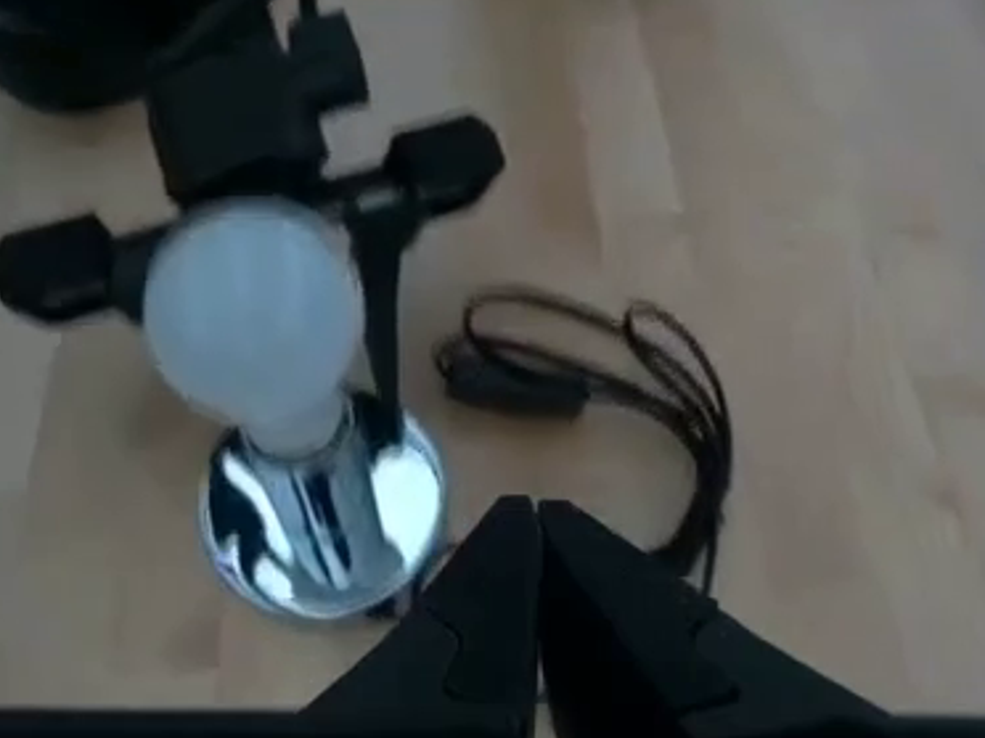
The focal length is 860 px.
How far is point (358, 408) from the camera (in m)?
0.356
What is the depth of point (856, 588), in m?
0.342
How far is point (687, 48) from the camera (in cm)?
50.6
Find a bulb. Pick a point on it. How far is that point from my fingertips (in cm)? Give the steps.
Where the fingertips would meet: pixel (528, 525), depth ≈ 10.9 cm
Bulb: pixel (250, 297), depth ≈ 22.7 cm
Forward = object depth - fingertip depth = 22.7 - 10.9 = 11.8 cm
Right of the fingertips ≈ -6.2 cm
Down from the fingertips ≈ -4.0 cm
Distance = √(forward² + right² + down²) = √(11.8² + (-6.2)² + (-4.0)²) = 13.9 cm
